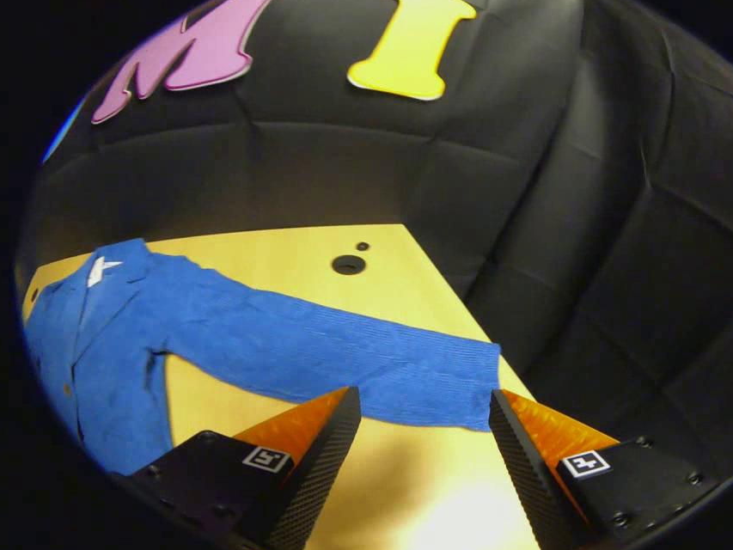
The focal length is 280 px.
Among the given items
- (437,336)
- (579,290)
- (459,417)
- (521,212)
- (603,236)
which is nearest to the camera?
(459,417)

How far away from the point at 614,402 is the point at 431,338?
59.0 centimetres

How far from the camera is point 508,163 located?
1.586 ft

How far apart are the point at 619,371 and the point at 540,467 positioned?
2.089ft

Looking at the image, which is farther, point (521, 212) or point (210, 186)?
point (521, 212)

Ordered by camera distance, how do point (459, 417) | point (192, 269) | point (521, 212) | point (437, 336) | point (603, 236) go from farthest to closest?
1. point (521, 212)
2. point (603, 236)
3. point (192, 269)
4. point (437, 336)
5. point (459, 417)

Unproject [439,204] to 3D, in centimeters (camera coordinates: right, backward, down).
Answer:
(14.3, -52.8, -16.5)

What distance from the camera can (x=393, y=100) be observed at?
1.159ft

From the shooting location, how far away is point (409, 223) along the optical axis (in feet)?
1.816

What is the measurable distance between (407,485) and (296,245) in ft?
1.315

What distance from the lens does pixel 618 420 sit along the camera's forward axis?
37.4cm

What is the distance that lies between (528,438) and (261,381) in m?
0.229

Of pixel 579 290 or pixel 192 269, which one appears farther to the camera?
pixel 579 290

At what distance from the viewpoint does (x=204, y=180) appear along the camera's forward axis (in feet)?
1.265

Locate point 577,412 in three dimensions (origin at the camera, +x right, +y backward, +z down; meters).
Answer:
(0.537, -0.484, 0.422)

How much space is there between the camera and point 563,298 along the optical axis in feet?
1.772

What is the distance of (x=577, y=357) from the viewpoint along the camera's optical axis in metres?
0.496

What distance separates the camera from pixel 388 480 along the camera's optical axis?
157 mm

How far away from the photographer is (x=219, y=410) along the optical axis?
0.198 meters

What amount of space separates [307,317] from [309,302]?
24mm

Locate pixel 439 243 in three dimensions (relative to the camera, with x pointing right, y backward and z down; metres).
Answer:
(0.165, -0.611, -0.083)

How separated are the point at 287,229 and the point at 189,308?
25.3 cm

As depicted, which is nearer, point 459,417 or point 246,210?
point 459,417
